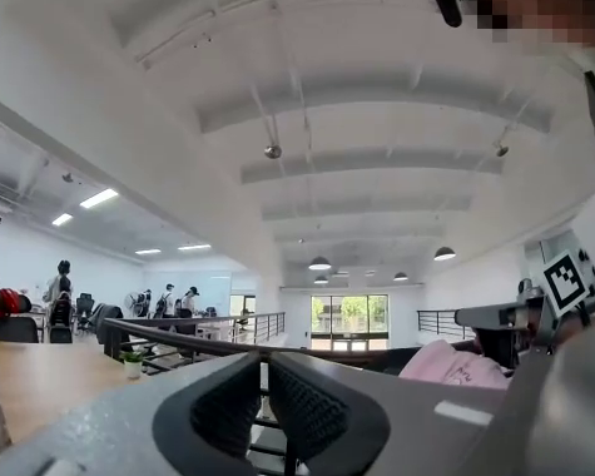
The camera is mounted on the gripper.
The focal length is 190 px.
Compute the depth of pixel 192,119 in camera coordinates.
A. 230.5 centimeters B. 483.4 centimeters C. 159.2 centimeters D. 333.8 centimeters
A
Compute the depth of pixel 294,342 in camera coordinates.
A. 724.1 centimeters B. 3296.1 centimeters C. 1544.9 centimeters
A
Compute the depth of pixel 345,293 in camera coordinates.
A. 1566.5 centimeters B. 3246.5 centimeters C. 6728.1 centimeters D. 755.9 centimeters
D
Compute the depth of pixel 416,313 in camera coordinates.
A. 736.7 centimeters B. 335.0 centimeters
A
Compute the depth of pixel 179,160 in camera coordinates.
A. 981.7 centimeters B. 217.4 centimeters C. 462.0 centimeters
B
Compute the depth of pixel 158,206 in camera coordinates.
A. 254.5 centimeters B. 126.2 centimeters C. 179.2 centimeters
C
